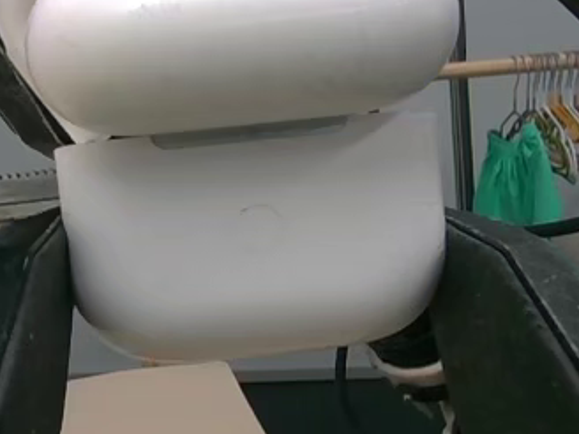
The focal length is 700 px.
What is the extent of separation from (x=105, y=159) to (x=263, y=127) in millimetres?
20

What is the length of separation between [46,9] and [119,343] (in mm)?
42

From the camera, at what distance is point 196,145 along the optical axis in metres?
0.087

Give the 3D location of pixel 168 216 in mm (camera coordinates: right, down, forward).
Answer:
(-15, 0, 86)

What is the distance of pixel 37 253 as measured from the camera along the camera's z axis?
3.05 inches

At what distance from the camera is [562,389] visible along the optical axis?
0.068 m

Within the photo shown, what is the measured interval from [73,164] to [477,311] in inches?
2.05

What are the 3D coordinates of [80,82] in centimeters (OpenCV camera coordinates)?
(-2.3, -1.5, 7.3)

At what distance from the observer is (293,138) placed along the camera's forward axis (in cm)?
8.8

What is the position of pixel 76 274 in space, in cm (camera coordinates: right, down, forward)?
(-2.8, 0.8, 8.8)

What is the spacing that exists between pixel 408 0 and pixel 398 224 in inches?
1.10

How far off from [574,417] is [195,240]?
0.145 feet

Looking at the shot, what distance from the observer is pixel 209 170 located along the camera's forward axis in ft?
0.287

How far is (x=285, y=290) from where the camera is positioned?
88mm

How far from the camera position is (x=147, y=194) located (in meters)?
0.086

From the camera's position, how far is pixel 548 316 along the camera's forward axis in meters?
0.073

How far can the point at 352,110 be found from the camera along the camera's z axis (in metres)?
0.083
